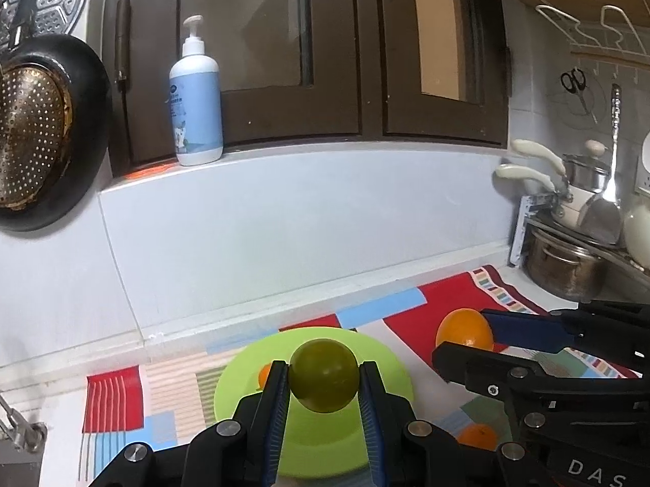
### Would getting the round green fruit at (323, 375) to the lime-green plate at (393, 373) involve moving it closer to the camera or farther from the camera?
Farther.

### Is the round green fruit at (323, 375) more than 5 cm in width? Answer yes or no.
No.

